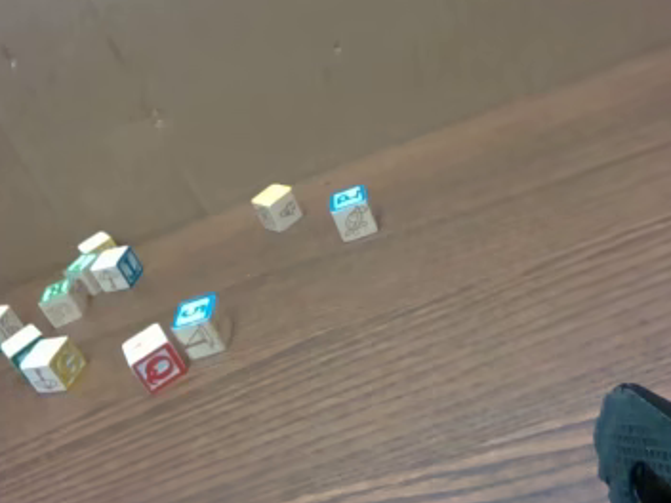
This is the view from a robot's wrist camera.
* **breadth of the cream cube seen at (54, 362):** 4.2 centimetres.
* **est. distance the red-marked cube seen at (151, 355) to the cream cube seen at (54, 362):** 9.9 centimetres.
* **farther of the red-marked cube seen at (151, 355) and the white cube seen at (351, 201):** The white cube.
